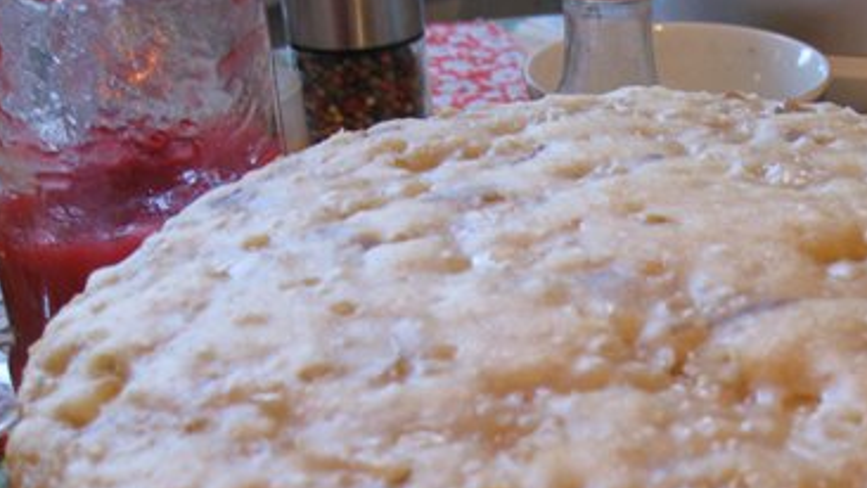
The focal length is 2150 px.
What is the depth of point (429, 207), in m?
0.49
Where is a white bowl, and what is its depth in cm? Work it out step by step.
Location: (714, 62)
Edges: (529, 58), (827, 65)
Apparent size = √((827 − 529)² + (65 − 58)²) = 298 px
True size ≈ 10.5 cm
Depth = focal length × true size / apparent size = 2150 × 10.5 / 298 = 75.8 cm
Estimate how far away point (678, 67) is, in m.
0.76
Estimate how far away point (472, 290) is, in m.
0.47
